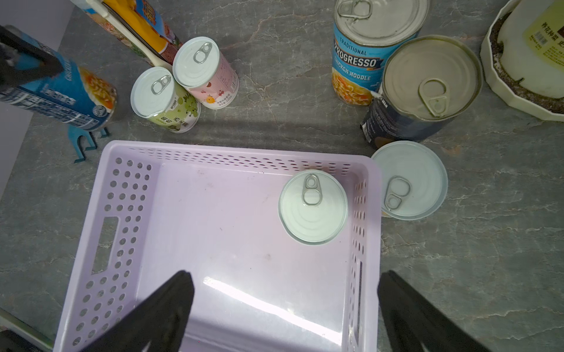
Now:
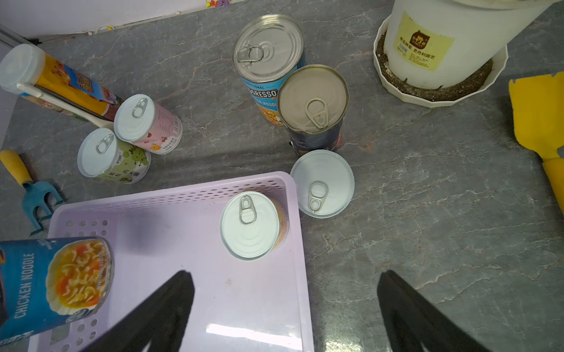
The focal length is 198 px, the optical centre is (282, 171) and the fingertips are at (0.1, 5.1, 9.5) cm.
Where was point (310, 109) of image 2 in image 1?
[425, 90]
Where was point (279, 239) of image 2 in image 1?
[340, 229]
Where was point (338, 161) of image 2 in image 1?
[431, 160]
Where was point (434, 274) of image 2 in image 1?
[505, 308]
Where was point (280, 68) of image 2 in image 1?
[393, 33]
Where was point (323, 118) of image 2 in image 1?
[442, 105]
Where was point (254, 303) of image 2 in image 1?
[291, 284]
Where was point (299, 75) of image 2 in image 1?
[418, 46]
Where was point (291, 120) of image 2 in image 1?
[396, 99]
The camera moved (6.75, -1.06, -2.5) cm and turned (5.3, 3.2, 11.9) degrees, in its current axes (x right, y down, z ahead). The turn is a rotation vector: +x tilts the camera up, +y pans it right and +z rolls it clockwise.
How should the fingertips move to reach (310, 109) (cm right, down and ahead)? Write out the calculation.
Same point in image 1: (425, 90)
Lens distortion: small
With the camera's turn undone = (425, 90) rotated by (-5.3, -3.2, -11.9) degrees = (388, 89)
Disparity in x = 388 − 310 = 78 px
Pixels from centre = 388 − 282 = 106 px
Depth = (focal length × move right − pixels from centre × move ahead) ÷ disparity = (198 × 6.75 − 106 × (-2.5)) ÷ 78 = (1336.5 − (-265)) ÷ 78 = 1601.5 ÷ 78 = 20.5 cm
Right of the camera ≈ 2.9 cm
Down from the camera ≈ -6.0 cm
Offset = (right, down, depth) − fingertips = (2.9, -6.0, 20.5) − (0.1, 5.1, 9.5) = (2.8, -11.1, 11.0) cm
Between the fingers? no
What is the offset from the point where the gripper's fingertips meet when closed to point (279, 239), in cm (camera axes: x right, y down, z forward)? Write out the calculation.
Same point in image 1: (340, 229)
Lens distortion: small
With the camera's turn undone = (340, 229) rotated by (-5.3, -3.2, -11.9) degrees = (342, 236)
Disparity in x = 342 − 279 = 63 px
Pixels from centre = 342 − 282 = 60 px
Depth = (focal length × move right − pixels from centre × move ahead) ÷ disparity = (198 × 6.75 − 60 × (-2.5)) ÷ 63 = (1336.5 − (-150)) ÷ 63 = 1486.5 ÷ 63 = 23.6 cm
Right of the camera ≈ -0.4 cm
Down from the camera ≈ 7.6 cm
Offset = (right, down, depth) − fingertips = (-0.4, 7.6, 23.6) − (0.1, 5.1, 9.5) = (-0.5, 2.5, 14.1) cm
Between the fingers? no
